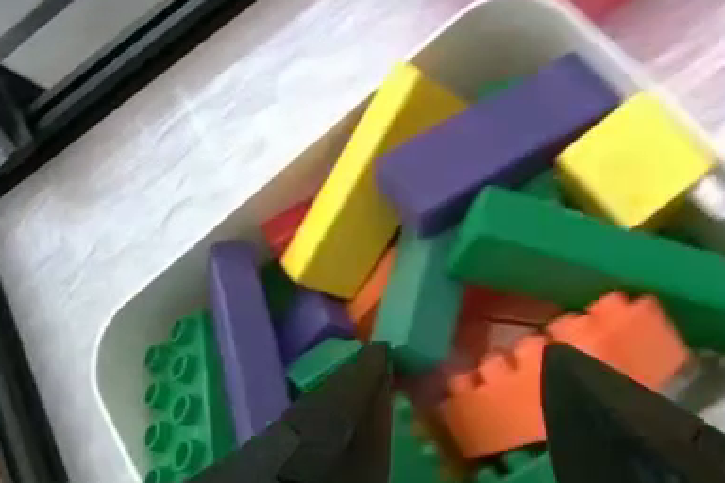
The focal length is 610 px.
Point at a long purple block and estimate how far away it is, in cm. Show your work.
Location: (497, 142)
Edge pixels: (476, 104), (522, 182)
Size in pixels = √((522 - 476)² + (182 - 104)²) = 91 px
Actual size ≈ 2.7 cm
Distance from the camera = focal length · actual size / size in pixels = 610 · 2.7 / 91 = 18.1 cm
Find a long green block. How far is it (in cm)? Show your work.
Location: (421, 293)
Edge pixels: (404, 374), (435, 238)
Size in pixels = √((435 - 404)² + (374 - 238)²) = 139 px
Actual size ≈ 4.1 cm
Distance from the camera = focal length · actual size / size in pixels = 610 · 4.1 / 139 = 18.0 cm
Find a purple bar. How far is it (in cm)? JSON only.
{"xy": [314, 321], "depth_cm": 20.0}
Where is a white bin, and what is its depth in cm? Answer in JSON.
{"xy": [520, 27], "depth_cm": 19.5}
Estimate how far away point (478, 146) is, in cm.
17.8
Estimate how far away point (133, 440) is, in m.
0.197
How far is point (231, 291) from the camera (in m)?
0.196
